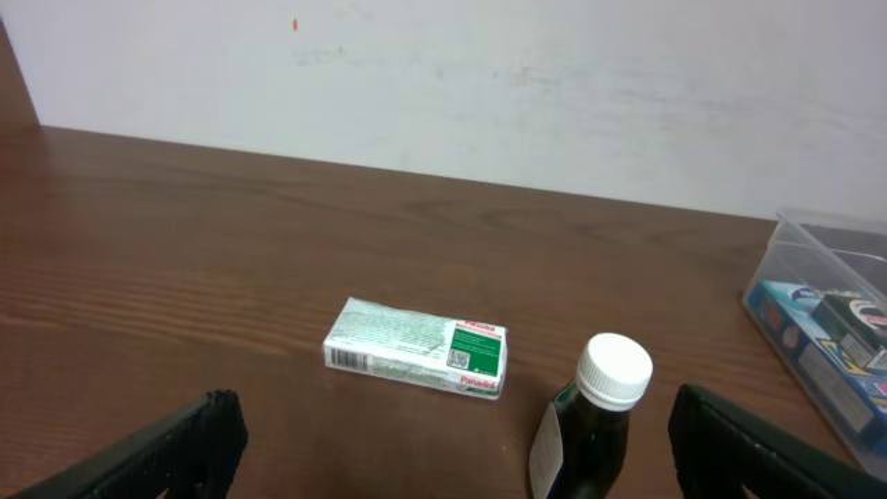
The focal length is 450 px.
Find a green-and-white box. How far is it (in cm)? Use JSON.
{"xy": [420, 348], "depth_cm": 30.4}
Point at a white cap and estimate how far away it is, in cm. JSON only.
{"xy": [614, 373], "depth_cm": 19.2}
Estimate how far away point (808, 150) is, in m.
0.575
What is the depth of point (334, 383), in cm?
30.5
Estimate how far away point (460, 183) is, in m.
0.613
